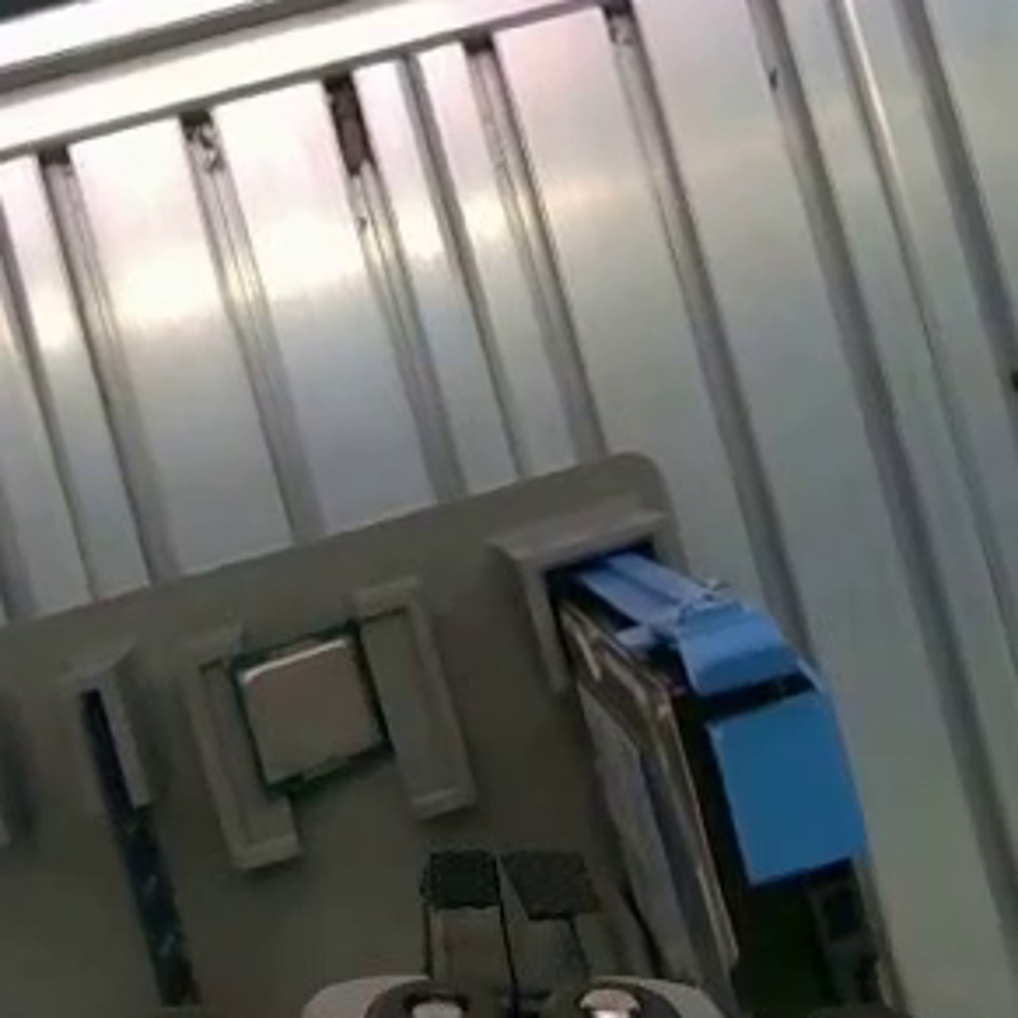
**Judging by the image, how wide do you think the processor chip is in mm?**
31

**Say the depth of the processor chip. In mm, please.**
357

